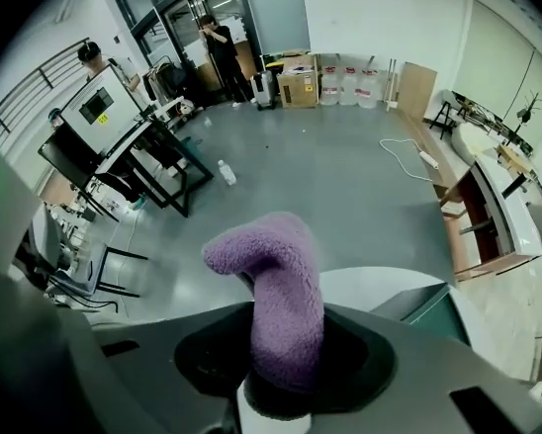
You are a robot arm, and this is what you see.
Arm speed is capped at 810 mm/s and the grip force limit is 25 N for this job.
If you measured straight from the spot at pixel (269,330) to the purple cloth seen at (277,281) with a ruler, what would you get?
Approx. 0.03 m

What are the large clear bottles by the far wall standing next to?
A cardboard box

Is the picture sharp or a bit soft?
A bit soft and blurry

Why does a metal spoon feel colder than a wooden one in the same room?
Metal conducts heat away from your hand faster than wood does.

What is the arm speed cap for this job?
810 mm/s

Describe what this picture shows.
A gripper holds a fuzzy purple cloth above a white surface, in a workspace with a grey floor, desks, chairs, boxes and people in the background.

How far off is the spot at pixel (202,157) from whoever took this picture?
Approx. 1.76 m

